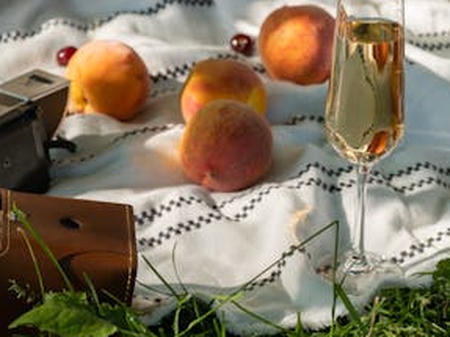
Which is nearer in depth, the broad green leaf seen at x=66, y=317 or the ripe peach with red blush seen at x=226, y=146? the broad green leaf
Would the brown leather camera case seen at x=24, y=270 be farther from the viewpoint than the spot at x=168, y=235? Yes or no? no
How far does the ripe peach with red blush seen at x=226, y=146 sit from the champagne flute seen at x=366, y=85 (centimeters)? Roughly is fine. about 20 cm
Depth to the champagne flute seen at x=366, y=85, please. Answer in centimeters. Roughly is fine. about 108 cm
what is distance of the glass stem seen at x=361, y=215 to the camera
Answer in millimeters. about 1146 mm
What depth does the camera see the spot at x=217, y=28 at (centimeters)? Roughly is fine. about 154 cm
